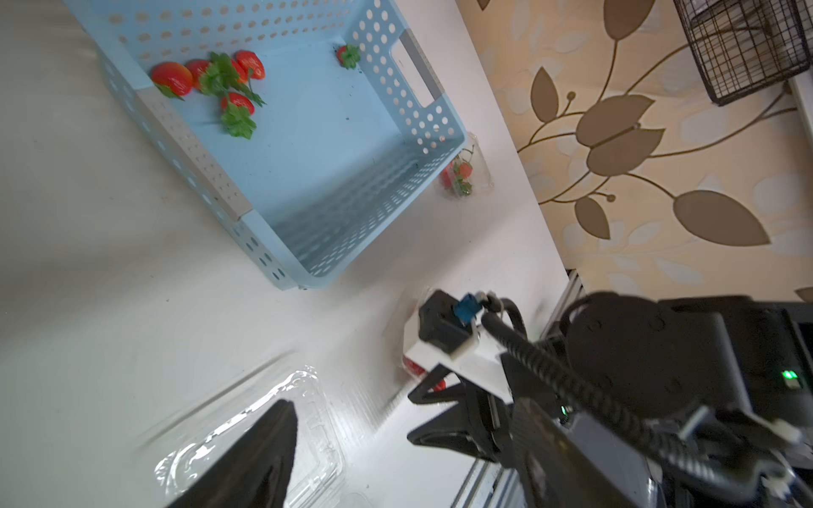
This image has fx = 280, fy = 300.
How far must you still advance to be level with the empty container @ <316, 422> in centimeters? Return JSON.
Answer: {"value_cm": 9.6}
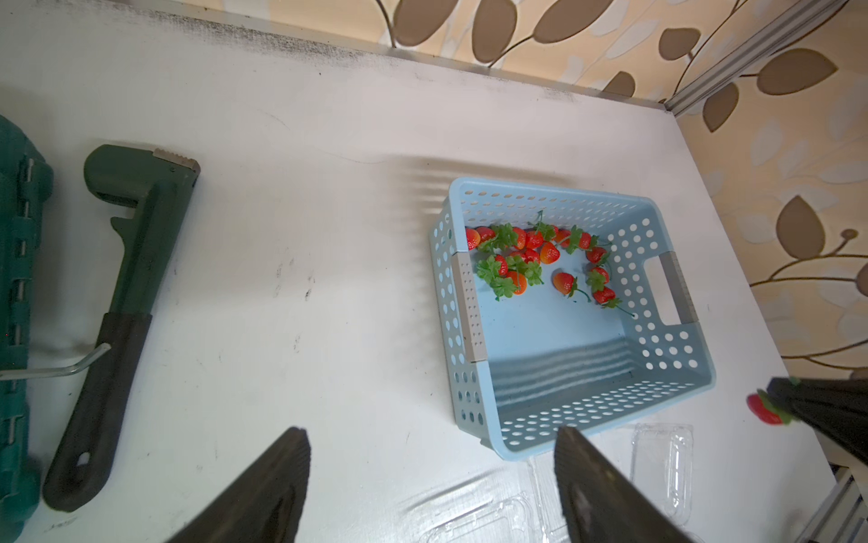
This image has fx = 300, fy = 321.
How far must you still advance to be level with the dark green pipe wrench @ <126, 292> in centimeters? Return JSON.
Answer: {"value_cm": 11.7}
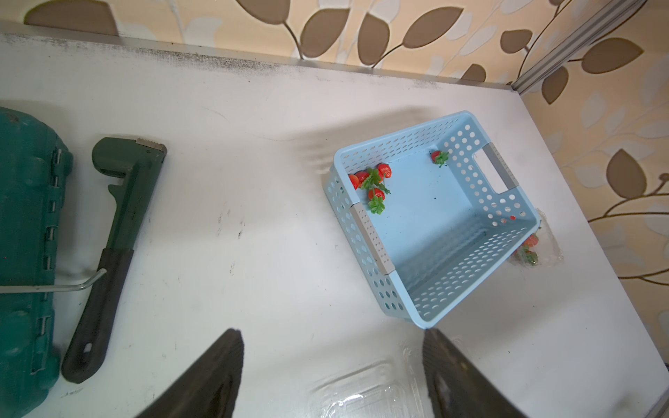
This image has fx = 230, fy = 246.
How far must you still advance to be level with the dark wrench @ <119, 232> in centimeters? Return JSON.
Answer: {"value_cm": 13.8}
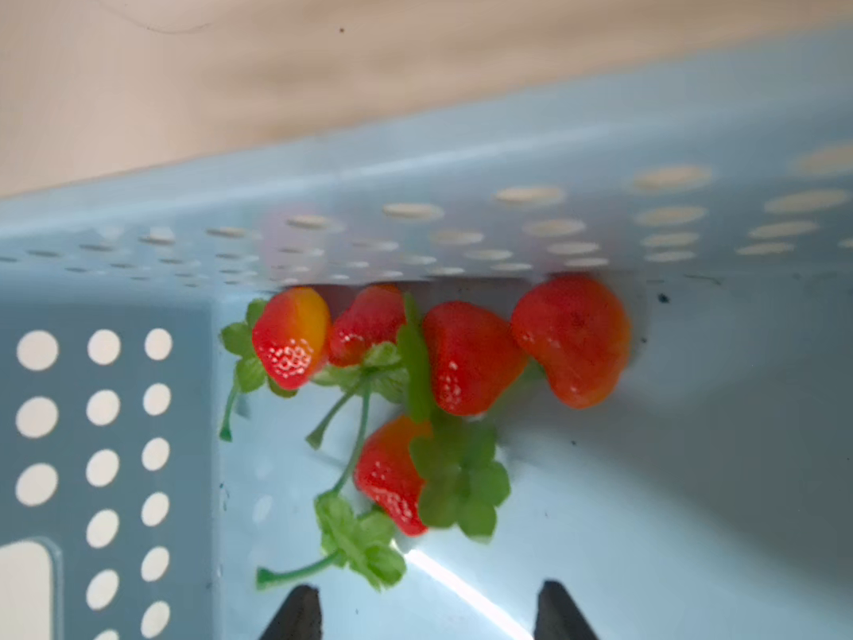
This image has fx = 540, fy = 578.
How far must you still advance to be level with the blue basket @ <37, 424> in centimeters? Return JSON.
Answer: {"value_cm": 4.3}
